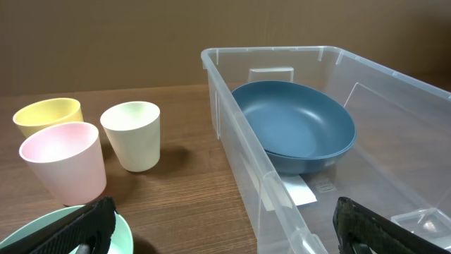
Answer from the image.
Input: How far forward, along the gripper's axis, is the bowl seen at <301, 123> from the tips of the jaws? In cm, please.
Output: 28.7 cm or so.
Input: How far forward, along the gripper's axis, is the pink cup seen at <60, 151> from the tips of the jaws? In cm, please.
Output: 16.9 cm or so.
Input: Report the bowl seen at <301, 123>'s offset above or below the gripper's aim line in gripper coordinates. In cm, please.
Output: The up/down offset of the bowl seen at <301, 123> from the tool axis, in the gripper's frame, is 9.4 cm down.
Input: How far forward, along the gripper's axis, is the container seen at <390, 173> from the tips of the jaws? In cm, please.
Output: 20.6 cm or so.
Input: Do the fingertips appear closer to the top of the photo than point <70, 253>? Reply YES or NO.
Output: YES.
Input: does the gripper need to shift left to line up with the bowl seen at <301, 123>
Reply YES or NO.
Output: NO.
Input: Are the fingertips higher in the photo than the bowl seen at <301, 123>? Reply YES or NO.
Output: NO.
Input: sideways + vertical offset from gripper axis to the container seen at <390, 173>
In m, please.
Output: Shift 0.249 m to the right and 0.141 m down.
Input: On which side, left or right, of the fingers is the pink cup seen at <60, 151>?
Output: I'd say left.
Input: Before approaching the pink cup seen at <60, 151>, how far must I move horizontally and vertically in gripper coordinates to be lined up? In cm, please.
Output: In the end effector's frame, pointing the fingers straight at the pink cup seen at <60, 151> calls for a shift of 20.6 cm to the left and 7.9 cm down.
